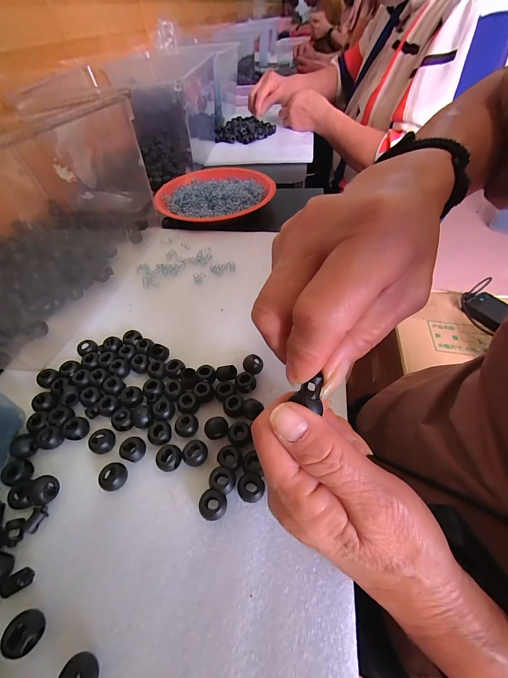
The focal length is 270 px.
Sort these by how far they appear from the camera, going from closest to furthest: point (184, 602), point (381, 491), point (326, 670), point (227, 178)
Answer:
point (381, 491) → point (326, 670) → point (184, 602) → point (227, 178)

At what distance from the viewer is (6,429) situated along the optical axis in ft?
0.670

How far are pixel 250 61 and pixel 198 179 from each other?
6.939 feet

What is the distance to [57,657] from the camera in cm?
14.2

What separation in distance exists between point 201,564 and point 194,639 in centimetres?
3.3

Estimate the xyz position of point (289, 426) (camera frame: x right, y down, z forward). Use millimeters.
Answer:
(16, 40, 121)

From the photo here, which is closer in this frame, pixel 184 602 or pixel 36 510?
pixel 184 602

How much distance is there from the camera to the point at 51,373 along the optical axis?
0.258 metres

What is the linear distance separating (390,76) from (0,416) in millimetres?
1227

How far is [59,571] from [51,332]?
229 millimetres

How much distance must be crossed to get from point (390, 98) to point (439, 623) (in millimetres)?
1192

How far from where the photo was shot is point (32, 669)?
14.0cm

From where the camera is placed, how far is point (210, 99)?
1292 millimetres

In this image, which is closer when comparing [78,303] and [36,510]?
[36,510]

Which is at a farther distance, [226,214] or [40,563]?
[226,214]

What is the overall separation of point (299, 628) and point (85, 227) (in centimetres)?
55.6

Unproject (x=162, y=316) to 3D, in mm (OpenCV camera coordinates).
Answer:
(-108, -25, 315)

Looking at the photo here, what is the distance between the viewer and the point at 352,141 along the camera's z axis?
2.929 feet

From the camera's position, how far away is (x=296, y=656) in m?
0.136

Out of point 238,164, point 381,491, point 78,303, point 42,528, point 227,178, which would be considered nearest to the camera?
point 381,491

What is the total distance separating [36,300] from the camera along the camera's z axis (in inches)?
12.76

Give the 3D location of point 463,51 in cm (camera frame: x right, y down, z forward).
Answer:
(51.4, -70.5, 70.5)

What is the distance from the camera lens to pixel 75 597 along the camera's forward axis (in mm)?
157
